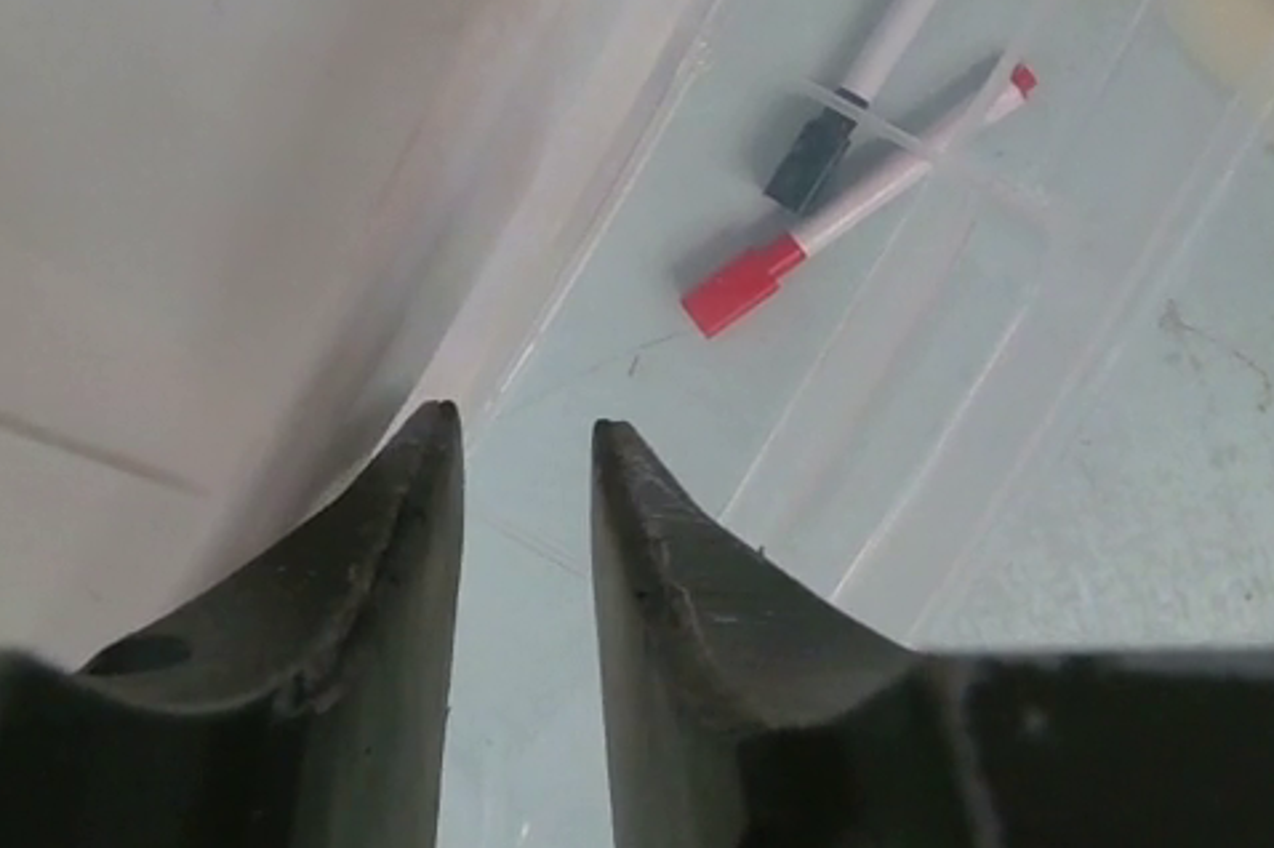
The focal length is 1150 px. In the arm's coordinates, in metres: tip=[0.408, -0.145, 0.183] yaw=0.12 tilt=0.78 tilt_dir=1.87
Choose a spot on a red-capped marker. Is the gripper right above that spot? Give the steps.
Red-capped marker: pixel (723, 300)
Where the gripper would land: (629, 296)
Gap right in the image ≈ 0.025 m
Gap up in the image ≈ 0.000 m
Image right, in the arm's axes = (cos(yaw), sin(yaw)) = (cos(0.12), sin(0.12)) = (0.993, 0.120)
Image up, in the arm's axes = (-sin(yaw), cos(yaw)) = (-0.120, 0.993)
Move = gap right × image right + gap up × image up = 0.025 × (0.993, 0.120) + 0.000 × (-0.120, 0.993) = (0.025, 0.003) m
New position = tip + move = (0.408, -0.145) + (0.025, 0.003) = (0.433, -0.142) m
Length of the move = √(0.025² + 0.003²) = 0.025 m
Lined up (within 0.02 m)? 0.025 ≥ 0.02, so no
